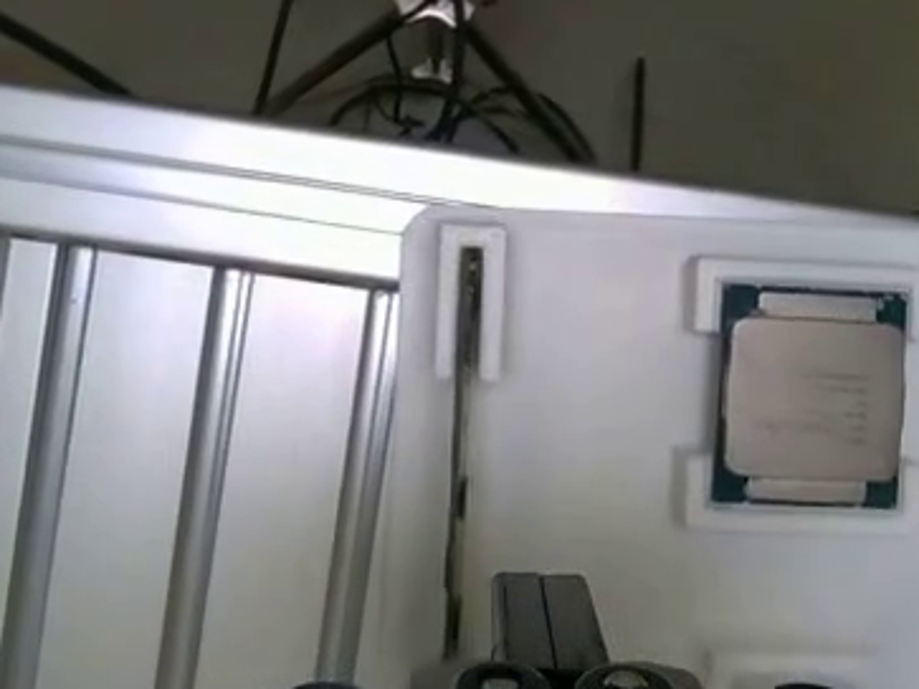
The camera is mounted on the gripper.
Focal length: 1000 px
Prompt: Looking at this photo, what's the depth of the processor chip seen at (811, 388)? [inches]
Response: 9.2 inches or so.

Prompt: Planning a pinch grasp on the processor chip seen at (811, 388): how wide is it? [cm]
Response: Just about 4.3 centimeters.

